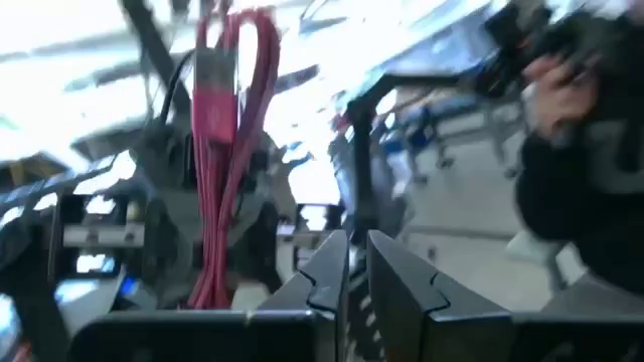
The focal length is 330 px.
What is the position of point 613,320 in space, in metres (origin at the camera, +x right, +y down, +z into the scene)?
(0.031, 0.015, 0.035)

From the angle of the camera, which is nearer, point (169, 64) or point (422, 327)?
point (422, 327)

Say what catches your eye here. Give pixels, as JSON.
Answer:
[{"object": "red cable", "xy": [226, 151]}]

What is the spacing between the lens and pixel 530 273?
1.949m

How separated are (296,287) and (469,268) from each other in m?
2.492

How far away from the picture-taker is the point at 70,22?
2.740 meters

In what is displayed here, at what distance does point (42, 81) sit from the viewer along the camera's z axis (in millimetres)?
3020

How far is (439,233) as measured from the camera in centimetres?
300.1

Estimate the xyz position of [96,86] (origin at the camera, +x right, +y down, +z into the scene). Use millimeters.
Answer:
(-2333, -992, 3286)

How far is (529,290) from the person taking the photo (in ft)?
5.941

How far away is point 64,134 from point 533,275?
4.277m

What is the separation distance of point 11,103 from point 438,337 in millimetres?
4219

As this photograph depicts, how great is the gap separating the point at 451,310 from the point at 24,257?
23.5cm

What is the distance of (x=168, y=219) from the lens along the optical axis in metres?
0.198

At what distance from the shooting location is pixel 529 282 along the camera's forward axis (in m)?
1.877

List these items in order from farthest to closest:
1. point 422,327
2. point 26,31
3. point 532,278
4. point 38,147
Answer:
point 38,147 → point 26,31 → point 532,278 → point 422,327

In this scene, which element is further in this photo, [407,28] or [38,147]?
[407,28]

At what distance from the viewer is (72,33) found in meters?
2.796
